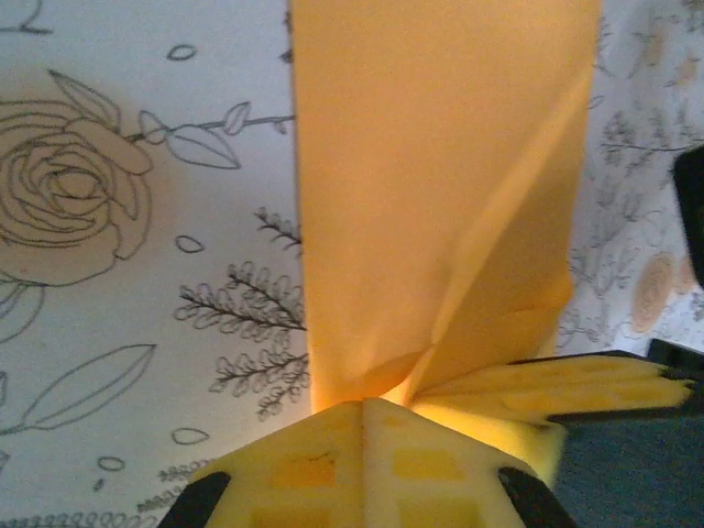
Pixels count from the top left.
**Give me the direct distance from the point at (580, 110) to the point at (195, 133). Report lengths in m. Roughly is fine.**
0.11 m

**Next, the distance between the point at (330, 70) and the point at (96, 249). Report lengths in m. Roughly is fine.**
0.05 m

**Say the depth of the point at (102, 131). Report lengths in m. Roughly is fine.**
0.06 m

**From this vantage point, how far off is the point at (580, 110) in m? Roughly is fine.**
0.13 m

**How far is it from the point at (102, 131) over to the point at (222, 217) in m? Roughly is fine.**
0.02 m

**Give me the range from the camera to the point at (330, 70). Report lengths in m. Roughly is fine.**
0.08 m

**Please report the distance between the lens and the point at (96, 249). Report lengths in m. Roughly is fine.**
0.06 m

**Let me know the depth of the point at (195, 133). Report lengths in m. Roughly is fine.**
0.07 m

